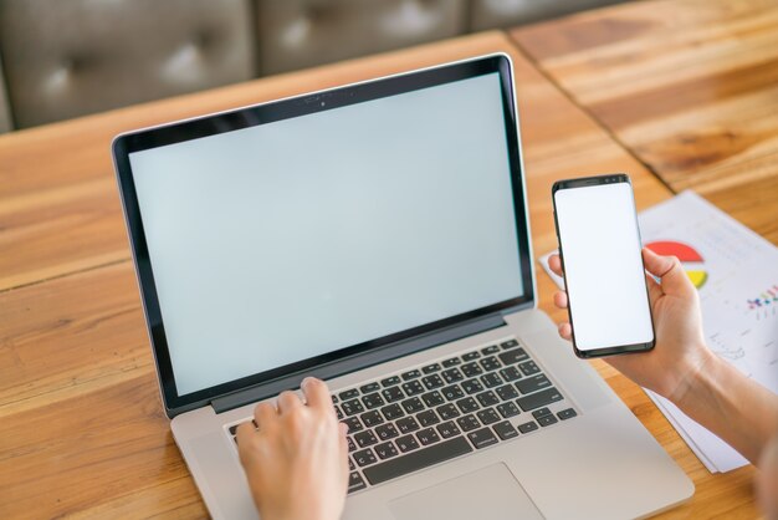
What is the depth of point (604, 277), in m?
0.975
